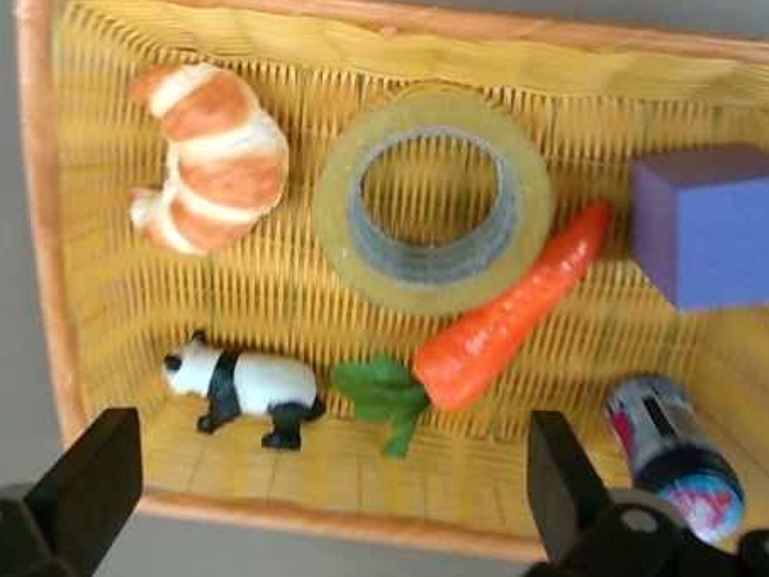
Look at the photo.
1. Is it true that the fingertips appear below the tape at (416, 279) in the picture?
Yes.
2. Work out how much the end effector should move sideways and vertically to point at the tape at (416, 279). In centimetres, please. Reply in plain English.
Needs 3.1cm to the right and 0.8cm up to point at the tape at (416, 279).
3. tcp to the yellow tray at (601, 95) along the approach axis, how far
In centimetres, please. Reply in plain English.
Around 18.2cm to go.
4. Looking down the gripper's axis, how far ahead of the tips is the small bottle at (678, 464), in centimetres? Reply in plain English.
Still 14.8cm.
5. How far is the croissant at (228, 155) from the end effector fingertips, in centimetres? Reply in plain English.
About 17.6cm straight-line.
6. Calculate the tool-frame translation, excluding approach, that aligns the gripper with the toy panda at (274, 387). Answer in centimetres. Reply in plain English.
Aligning the claw with the toy panda at (274, 387) in the gripper's own frame takes 4.7cm to the left and 6.0cm down.
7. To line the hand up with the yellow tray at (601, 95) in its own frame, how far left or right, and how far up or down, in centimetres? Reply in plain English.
To center the yellow tray at (601, 95) on the tool axis, the gripper moves 12.6cm to the right and 10.1cm up.
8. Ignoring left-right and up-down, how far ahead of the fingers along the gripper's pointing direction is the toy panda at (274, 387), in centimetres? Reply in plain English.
That'd be 19.8cm.
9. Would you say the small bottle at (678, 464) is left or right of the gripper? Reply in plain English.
Looks like right.
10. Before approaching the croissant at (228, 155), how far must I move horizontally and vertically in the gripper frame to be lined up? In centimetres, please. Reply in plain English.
To line the gripper up with the croissant at (228, 155) in its own frame, it should move 5.9cm to the left and 7.1cm up.
